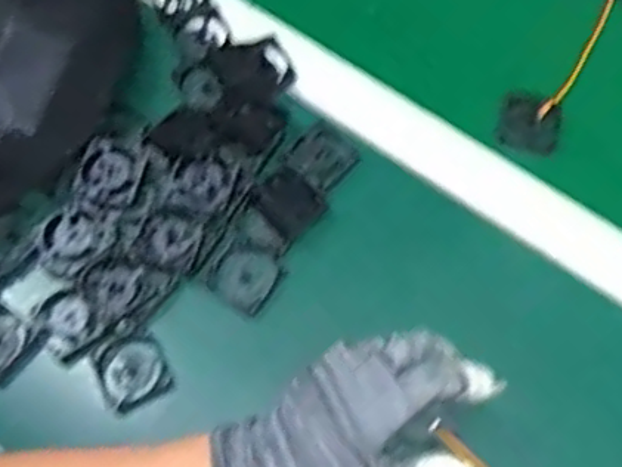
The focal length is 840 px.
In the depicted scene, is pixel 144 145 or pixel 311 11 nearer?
pixel 144 145

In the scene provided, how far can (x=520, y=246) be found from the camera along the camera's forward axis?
558mm

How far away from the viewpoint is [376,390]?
0.427 meters

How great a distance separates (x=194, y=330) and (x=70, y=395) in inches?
3.44

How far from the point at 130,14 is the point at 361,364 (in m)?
0.308

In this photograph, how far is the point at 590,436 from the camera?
1.775 feet

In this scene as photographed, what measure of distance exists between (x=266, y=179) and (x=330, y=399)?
0.568 ft

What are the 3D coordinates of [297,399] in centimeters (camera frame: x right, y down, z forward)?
(-0.7, 8.7, 44.1)

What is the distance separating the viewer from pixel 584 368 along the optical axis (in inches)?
21.57

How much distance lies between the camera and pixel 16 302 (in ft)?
1.799

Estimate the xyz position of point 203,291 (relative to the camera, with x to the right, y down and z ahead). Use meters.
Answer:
(-0.070, 0.038, 0.545)

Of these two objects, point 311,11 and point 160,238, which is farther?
point 311,11

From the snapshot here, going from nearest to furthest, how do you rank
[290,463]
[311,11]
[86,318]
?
[290,463] → [86,318] → [311,11]

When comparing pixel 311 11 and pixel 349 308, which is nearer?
pixel 349 308

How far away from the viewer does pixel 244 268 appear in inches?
21.09

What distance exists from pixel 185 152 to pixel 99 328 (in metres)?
0.125

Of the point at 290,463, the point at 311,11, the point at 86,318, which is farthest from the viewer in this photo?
the point at 311,11

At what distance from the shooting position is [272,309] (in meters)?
0.560

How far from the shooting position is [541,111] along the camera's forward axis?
574 mm

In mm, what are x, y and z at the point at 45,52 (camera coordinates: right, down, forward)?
(-172, -117, 549)

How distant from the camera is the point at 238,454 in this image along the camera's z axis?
17.23 inches

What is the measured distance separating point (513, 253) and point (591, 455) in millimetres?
140

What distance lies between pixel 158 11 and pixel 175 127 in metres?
0.102
